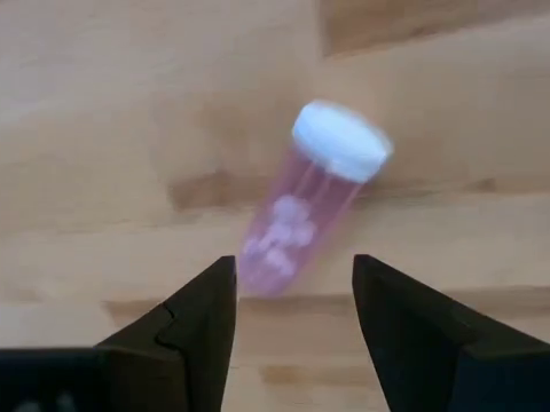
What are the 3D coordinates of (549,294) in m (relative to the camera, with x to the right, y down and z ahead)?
(0.094, 0.031, 0.129)

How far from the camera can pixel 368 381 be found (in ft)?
0.543

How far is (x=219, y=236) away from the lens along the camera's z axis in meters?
0.139

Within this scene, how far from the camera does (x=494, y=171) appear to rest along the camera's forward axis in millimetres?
111

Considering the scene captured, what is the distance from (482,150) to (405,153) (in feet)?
0.071

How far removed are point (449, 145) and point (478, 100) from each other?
14 mm

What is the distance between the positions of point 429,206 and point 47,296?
175 millimetres

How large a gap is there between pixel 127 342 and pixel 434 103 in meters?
0.097

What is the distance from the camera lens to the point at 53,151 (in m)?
0.133

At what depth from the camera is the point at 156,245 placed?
0.147m

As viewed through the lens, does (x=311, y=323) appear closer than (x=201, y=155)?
No

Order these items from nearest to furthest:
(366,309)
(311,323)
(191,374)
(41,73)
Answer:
(191,374) → (366,309) → (41,73) → (311,323)

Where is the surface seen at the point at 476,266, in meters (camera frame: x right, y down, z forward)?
(0.069, 0.021, 0.128)

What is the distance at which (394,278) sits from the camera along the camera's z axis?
8.7cm

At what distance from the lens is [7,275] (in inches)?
6.84

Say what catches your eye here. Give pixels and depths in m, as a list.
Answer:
- pink bottle (314,197): 0.120 m

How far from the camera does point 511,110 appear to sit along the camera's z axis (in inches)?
4.03

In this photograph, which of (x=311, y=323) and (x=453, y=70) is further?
(x=311, y=323)
